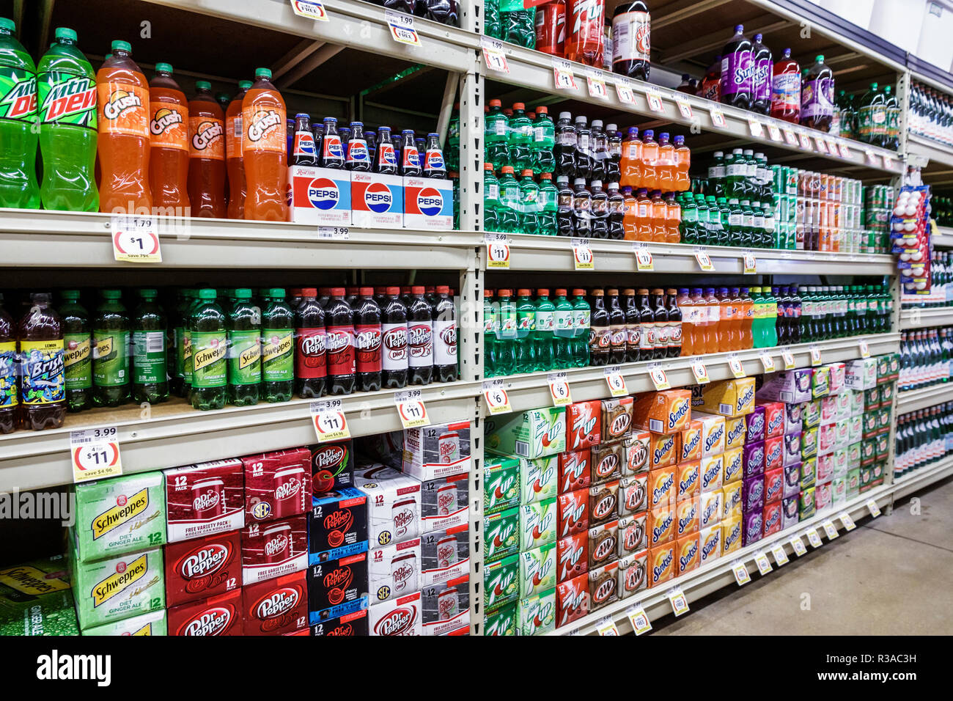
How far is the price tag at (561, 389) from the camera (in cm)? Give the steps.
Endpoints: (555, 372), (563, 405)
Real size ~ 12.8 cm
Size in the image = sqrt((563 - 555)**2 + (405 - 372)**2) = 34 px
Focal length ~ 610 px
Distance from the camera = focal length * real size / size in the image = 610 * 12.8 / 34 = 229.6 cm
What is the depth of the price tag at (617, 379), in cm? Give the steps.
Endpoints: (610, 366), (620, 396)
Real size ~ 12.7 cm
Size in the image = sqrt((620 - 610)**2 + (396 - 366)**2) = 32 px
Distance from the camera = focal length * real size / size in the image = 610 * 12.7 / 32 = 242.1 cm
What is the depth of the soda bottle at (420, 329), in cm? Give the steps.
Endpoints: (419, 285), (421, 384)
Real size ~ 32.1 cm
Size in the image = sqrt((421 - 419)**2 + (384 - 285)**2) = 99 px
Distance from the camera = focal length * real size / size in the image = 610 * 32.1 / 99 = 197.8 cm
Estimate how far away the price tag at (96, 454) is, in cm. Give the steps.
Endpoints: (92, 429), (98, 479)
Real size ~ 11.7 cm
Size in the image = sqrt((98 - 92)**2 + (479 - 429)**2) = 50 px
Distance from the camera = focal length * real size / size in the image = 610 * 11.7 / 50 = 142.7 cm
